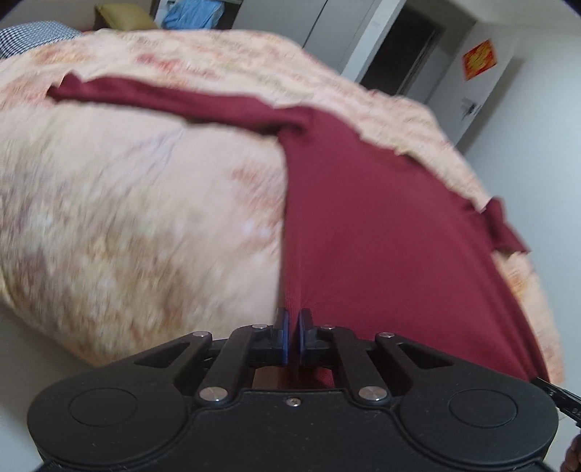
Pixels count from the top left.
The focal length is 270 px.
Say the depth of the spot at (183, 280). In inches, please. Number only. 6.7
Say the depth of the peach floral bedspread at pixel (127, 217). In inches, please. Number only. 6.9
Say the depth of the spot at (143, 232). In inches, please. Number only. 6.9
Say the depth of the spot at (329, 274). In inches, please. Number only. 8.1
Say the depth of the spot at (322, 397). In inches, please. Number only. 2.4
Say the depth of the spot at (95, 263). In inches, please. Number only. 6.1
